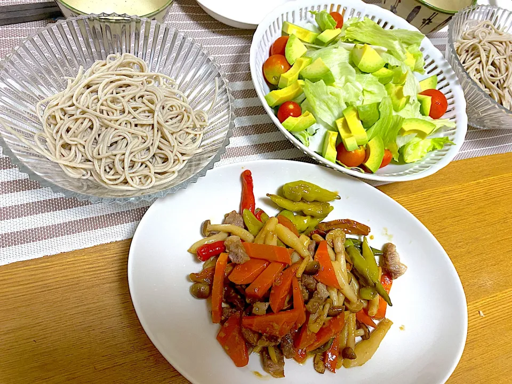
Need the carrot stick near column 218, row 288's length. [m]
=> 0.053
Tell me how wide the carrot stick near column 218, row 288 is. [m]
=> 0.009
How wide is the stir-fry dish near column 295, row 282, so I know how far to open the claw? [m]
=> 0.162
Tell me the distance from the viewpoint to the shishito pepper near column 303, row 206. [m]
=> 0.419
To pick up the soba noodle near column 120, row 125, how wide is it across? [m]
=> 0.130
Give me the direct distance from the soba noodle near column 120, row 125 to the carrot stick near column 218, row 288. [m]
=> 0.151
